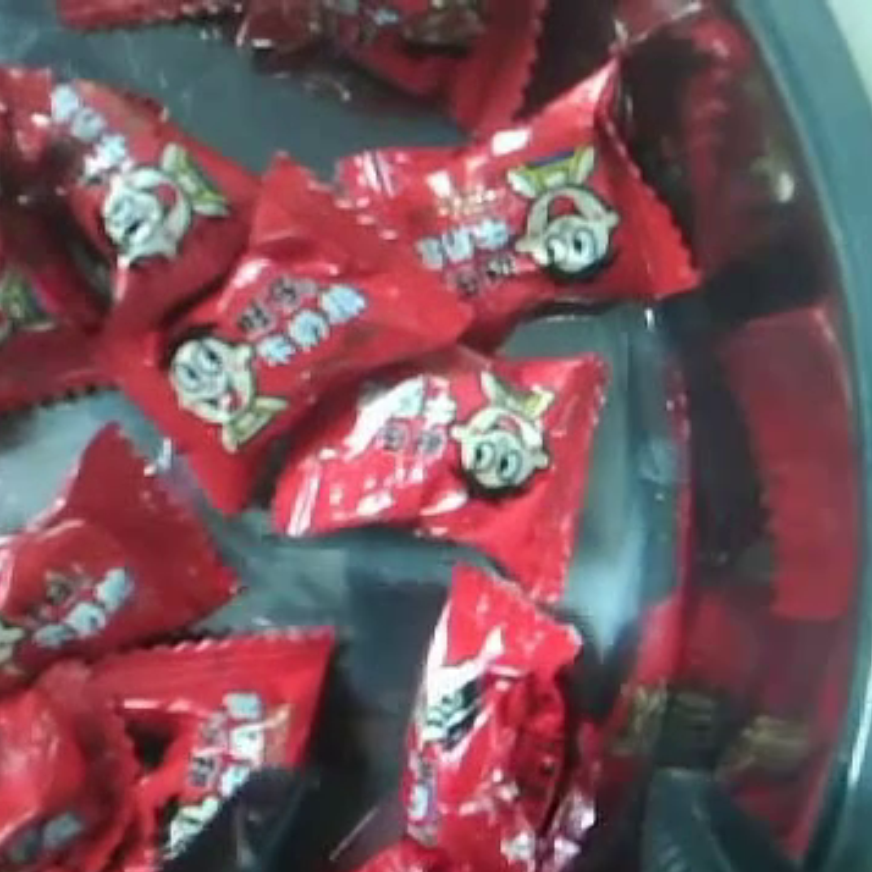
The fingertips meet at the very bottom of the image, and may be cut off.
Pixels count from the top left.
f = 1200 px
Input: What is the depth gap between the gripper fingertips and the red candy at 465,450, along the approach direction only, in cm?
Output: About 5.3 cm, forward only.
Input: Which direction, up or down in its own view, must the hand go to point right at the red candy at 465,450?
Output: Up in the wrist-cam view.
